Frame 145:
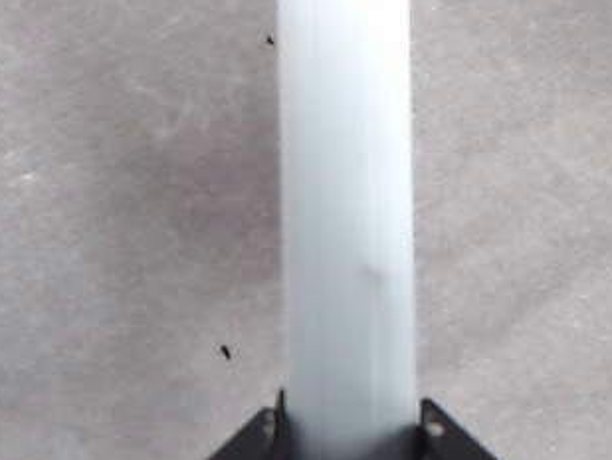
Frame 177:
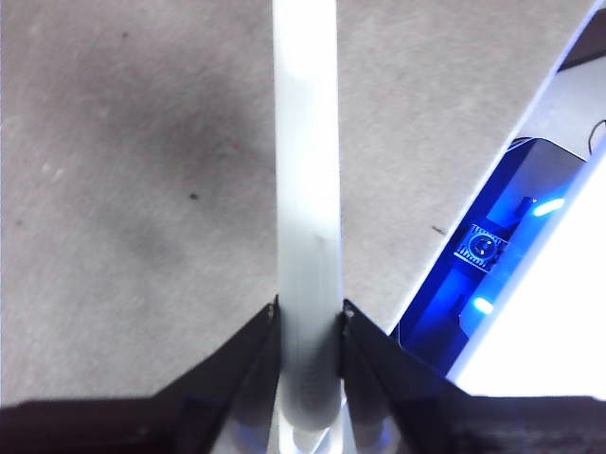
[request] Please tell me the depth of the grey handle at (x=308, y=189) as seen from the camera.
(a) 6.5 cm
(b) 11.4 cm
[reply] (b)
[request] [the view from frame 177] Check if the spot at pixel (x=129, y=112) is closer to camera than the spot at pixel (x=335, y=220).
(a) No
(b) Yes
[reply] (a)
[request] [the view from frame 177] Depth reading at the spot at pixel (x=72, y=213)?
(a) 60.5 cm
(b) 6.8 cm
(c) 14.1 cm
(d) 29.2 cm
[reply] (d)
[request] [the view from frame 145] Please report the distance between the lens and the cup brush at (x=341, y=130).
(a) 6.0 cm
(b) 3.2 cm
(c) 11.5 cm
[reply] (c)
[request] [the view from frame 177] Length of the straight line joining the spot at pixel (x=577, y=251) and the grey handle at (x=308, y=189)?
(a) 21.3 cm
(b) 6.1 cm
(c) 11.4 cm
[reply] (a)
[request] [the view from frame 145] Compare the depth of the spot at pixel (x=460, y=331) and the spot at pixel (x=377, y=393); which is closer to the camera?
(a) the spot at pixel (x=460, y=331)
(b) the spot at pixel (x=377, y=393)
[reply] (b)
